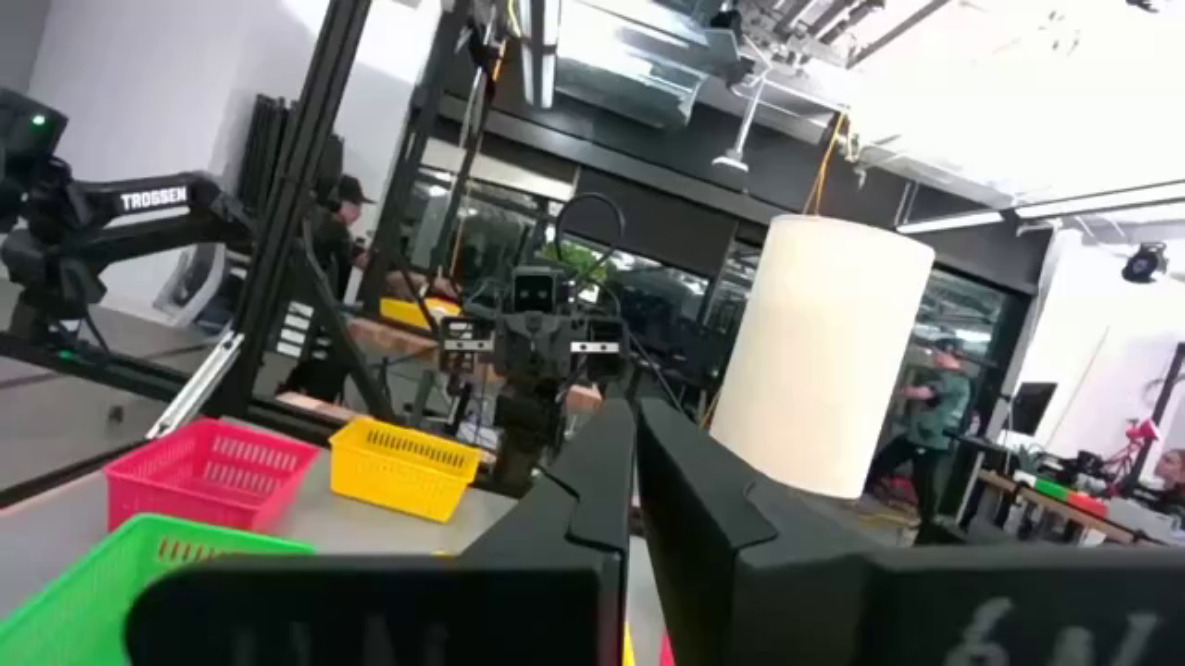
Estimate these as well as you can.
**Is the yellow basket at (404,470) under 10 centimeters wide? True or false?**
False.

**State whether the red basket at (215,474) lies to the right or left of the yellow basket at (404,470) as seen in the image.**
left

